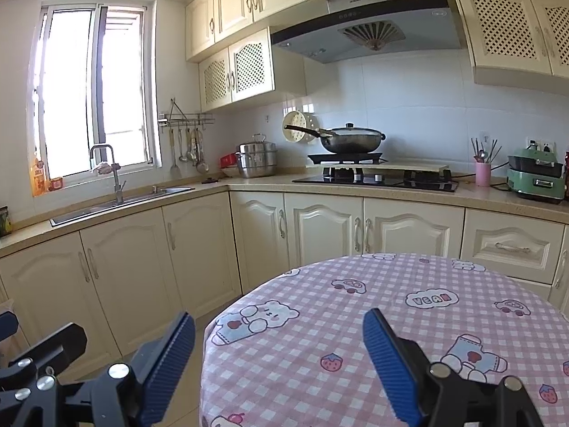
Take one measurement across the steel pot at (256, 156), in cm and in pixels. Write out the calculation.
Actual size ≈ 26.4 cm
Edges: (237, 157), (276, 153)
Apparent size = √((276 − 237)² + (157 − 153)²) = 39 px
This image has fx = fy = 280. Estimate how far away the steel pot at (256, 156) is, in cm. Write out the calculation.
Depth = focal length × actual size ÷ apparent size = 280 × 26.4 ÷ 39 = 189.5 cm
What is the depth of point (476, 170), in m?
1.023
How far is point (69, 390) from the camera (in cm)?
6.5
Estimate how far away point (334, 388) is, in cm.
25.4
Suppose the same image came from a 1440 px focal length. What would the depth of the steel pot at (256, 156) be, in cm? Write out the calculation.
Depth = focal length × actual size ÷ apparent size = 1440 × 26.4 ÷ 39 = 974.8 cm
